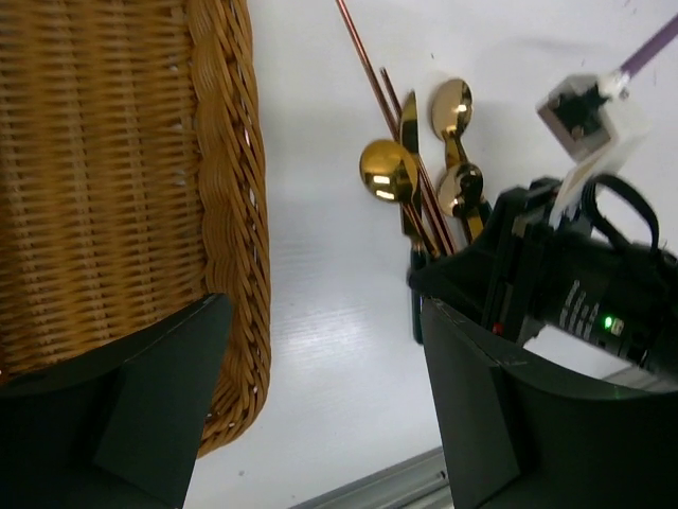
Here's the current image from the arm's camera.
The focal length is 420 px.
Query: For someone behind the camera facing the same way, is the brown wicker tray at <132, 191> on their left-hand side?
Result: Yes.
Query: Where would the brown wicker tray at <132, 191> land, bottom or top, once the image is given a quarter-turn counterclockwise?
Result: Bottom.
